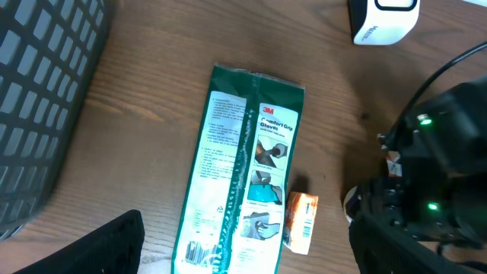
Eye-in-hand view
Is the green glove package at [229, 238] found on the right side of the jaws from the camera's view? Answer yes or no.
No
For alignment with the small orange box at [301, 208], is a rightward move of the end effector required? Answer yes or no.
Yes
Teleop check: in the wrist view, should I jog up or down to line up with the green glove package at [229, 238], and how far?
Target offset 179 mm down.
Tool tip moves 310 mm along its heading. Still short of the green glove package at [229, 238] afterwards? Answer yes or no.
No
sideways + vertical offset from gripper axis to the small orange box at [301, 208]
Move the gripper 74 mm right and 153 mm down.
